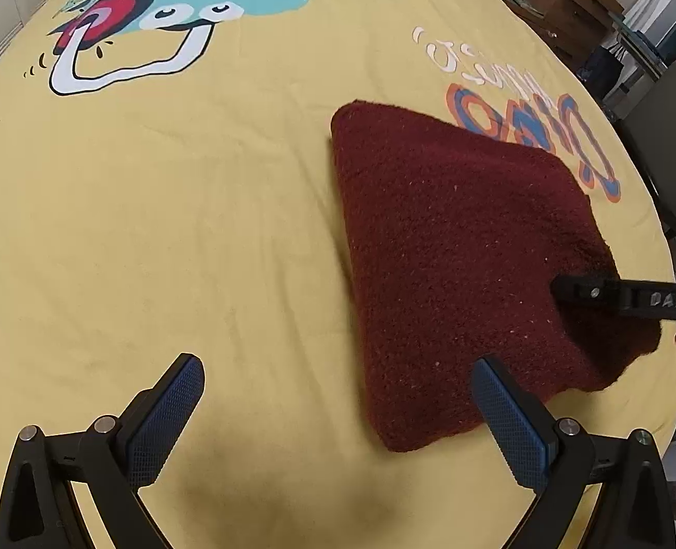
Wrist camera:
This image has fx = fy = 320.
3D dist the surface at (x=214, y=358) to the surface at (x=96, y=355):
9.5cm
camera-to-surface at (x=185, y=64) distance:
26.8cm
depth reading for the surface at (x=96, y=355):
17.7cm
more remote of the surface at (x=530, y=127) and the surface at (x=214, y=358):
the surface at (x=530, y=127)
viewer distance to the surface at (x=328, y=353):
20.8cm
